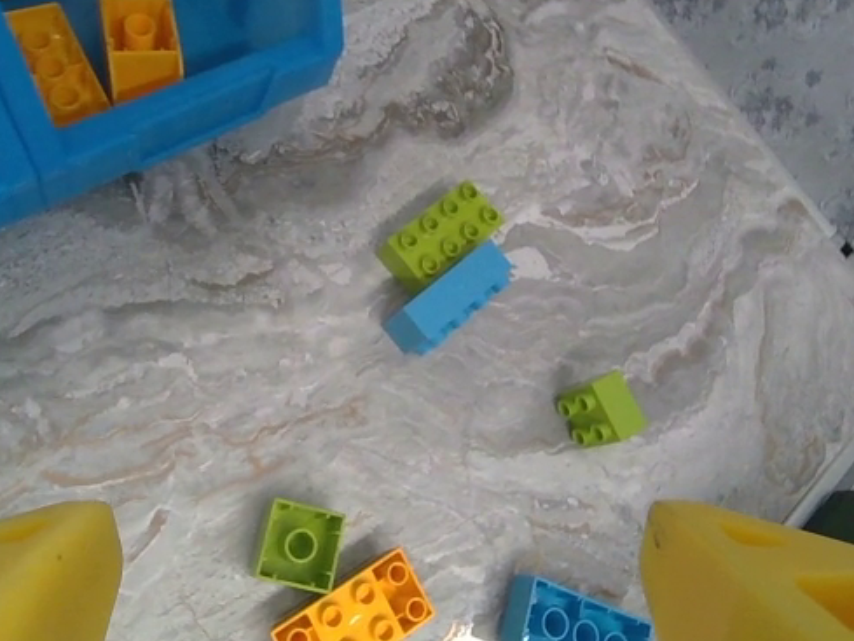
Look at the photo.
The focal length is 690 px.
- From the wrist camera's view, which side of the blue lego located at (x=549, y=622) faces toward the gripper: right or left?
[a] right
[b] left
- [b] left
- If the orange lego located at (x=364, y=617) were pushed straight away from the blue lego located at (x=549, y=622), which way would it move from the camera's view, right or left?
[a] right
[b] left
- [b] left
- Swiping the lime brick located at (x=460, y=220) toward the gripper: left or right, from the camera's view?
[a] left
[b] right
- [a] left
